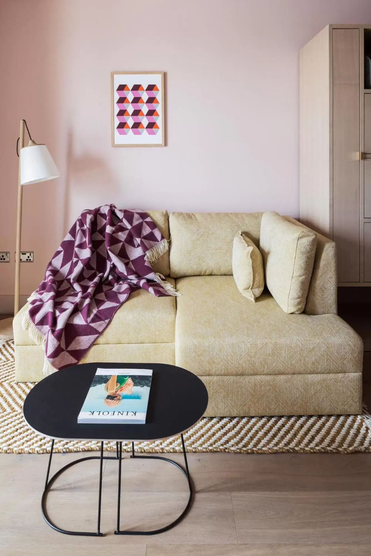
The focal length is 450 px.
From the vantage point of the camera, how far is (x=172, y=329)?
228cm

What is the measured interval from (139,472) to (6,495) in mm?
474

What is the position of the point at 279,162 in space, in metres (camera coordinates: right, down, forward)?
(0.69, -0.84, 3.31)

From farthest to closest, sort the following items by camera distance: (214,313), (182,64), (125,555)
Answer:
(182,64), (214,313), (125,555)

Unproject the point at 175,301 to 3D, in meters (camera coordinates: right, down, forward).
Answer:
(-0.06, 0.13, 2.54)

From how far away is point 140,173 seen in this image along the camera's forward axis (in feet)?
10.8

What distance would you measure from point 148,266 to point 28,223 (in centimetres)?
121

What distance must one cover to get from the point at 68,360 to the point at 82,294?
413mm

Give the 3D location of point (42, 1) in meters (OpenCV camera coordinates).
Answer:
(-0.99, -1.91, 3.14)

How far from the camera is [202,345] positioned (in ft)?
6.67

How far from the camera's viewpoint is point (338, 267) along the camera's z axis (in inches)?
112

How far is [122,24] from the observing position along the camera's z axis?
3146 mm

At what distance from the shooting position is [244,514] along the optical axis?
151 centimetres

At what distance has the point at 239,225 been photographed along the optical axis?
2.96 metres

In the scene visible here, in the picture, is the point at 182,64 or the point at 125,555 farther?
the point at 182,64

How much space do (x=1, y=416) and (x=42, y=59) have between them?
2457mm

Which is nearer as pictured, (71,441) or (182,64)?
(71,441)

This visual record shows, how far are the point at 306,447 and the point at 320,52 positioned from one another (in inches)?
91.8

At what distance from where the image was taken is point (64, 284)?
2691 mm

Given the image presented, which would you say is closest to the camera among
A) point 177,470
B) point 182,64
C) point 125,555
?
point 125,555

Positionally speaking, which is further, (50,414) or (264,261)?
(264,261)

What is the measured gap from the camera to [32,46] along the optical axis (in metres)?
3.19

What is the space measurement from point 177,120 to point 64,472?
244cm
